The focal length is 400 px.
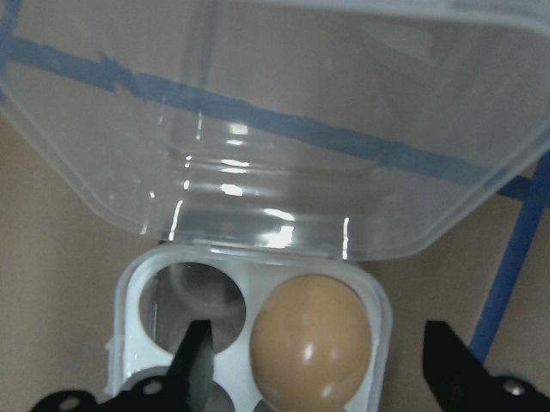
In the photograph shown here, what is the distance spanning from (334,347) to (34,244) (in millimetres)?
142

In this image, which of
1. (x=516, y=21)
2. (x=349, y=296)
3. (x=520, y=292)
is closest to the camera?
(x=349, y=296)

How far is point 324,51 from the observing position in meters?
0.162

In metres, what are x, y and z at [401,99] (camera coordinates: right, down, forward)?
(0.051, -0.045, 0.166)

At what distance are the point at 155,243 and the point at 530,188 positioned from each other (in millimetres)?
168

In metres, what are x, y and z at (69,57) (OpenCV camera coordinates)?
(-0.088, -0.063, 0.167)

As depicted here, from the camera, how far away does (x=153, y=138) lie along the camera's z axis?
171 mm

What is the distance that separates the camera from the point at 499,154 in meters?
0.171

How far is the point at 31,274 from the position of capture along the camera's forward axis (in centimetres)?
18.2

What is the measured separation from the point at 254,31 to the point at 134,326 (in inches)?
4.97

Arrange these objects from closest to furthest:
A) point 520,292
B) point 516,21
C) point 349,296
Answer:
point 349,296, point 516,21, point 520,292

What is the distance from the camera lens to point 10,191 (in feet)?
0.577

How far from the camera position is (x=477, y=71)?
0.165 meters

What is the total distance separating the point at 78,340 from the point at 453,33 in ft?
0.702

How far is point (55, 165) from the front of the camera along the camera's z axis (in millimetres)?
174

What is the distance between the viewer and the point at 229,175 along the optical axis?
0.173 meters

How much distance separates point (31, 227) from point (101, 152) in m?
0.048

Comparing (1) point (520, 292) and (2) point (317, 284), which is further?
(1) point (520, 292)

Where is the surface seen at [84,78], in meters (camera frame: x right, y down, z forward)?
(-0.082, -0.054, 0.168)

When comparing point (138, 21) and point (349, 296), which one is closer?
point (349, 296)

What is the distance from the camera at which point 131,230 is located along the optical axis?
0.178 m

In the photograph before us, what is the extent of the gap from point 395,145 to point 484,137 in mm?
38
